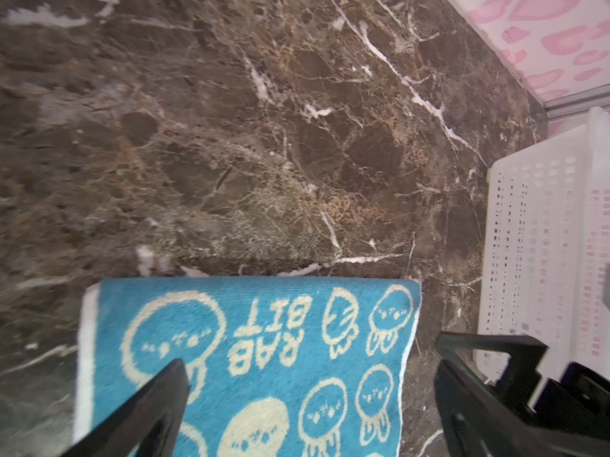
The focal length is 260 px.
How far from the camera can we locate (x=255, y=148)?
0.17 metres

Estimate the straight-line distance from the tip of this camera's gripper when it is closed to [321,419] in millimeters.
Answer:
149

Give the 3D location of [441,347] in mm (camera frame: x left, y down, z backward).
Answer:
(-112, 91, -208)

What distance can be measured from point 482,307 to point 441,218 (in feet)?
0.50

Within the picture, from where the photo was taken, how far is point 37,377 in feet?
0.40

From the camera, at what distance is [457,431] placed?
0.08m

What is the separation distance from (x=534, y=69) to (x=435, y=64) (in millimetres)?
310

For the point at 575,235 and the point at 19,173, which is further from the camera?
the point at 575,235

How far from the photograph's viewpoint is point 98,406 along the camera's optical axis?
11.9cm

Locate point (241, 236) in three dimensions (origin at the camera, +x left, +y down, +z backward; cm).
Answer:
(4.2, 0.5, -17.1)

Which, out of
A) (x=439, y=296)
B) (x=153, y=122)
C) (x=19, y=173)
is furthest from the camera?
(x=439, y=296)

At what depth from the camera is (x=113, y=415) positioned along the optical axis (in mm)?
70

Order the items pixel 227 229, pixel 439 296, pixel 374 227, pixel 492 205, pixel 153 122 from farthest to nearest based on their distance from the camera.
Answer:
1. pixel 492 205
2. pixel 439 296
3. pixel 374 227
4. pixel 227 229
5. pixel 153 122

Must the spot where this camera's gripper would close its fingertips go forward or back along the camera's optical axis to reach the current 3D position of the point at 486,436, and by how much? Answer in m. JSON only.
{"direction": "back", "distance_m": 0.027}

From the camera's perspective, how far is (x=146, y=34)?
0.453 ft

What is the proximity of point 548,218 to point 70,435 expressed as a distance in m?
0.44

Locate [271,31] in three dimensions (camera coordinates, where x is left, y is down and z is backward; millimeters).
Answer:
(23, -127, -176)

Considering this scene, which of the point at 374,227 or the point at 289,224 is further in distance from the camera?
the point at 374,227

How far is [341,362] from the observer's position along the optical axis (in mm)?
216

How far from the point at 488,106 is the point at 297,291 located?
37.4 centimetres

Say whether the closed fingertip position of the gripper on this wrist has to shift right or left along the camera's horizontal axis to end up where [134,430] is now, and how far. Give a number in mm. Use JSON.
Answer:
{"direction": "left", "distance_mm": 46}

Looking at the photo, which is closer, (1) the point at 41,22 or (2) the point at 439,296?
(1) the point at 41,22

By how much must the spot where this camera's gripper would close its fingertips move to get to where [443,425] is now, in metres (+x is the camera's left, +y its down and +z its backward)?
(-0.048, 0.014, 0.005)

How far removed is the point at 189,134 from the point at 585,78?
2.202ft

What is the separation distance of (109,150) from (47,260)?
0.06m

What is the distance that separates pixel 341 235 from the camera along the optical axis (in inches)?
8.61

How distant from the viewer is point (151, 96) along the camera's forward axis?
0.461 feet
